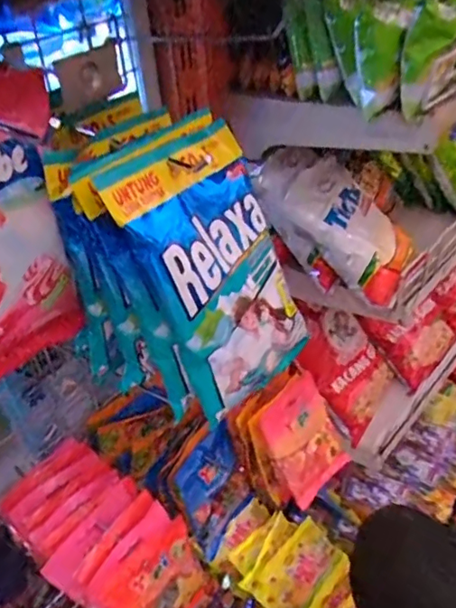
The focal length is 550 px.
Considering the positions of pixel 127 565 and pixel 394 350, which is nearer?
pixel 127 565

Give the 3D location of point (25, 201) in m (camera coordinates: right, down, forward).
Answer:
(-0.135, -0.068, 0.359)

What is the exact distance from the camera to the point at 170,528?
0.553m

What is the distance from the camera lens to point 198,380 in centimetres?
38.8

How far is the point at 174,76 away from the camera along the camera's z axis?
55.5 cm

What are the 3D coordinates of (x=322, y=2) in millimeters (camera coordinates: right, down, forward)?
(83, -266, 493)

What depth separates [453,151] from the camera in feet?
2.380

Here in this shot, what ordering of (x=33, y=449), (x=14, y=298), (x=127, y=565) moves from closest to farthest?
1. (x=14, y=298)
2. (x=127, y=565)
3. (x=33, y=449)

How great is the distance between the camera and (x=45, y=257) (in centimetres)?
38.3

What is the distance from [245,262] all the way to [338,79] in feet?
0.844

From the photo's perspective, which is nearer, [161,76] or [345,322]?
[161,76]

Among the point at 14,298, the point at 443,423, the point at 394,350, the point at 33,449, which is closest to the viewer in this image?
the point at 14,298

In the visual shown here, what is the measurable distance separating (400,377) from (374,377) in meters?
0.067

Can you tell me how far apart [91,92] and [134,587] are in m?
0.439

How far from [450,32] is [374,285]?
0.247m

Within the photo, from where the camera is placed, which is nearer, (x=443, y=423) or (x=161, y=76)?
(x=161, y=76)

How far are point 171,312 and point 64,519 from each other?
0.979ft

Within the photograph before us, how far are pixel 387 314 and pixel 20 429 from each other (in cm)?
42.8

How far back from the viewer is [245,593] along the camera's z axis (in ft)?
2.599

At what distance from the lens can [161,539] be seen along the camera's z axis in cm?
53.8

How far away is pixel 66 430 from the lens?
2.047 ft

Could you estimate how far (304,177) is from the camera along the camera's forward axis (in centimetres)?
61.3

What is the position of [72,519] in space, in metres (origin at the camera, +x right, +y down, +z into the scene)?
(-0.157, 0.218, 0.539)
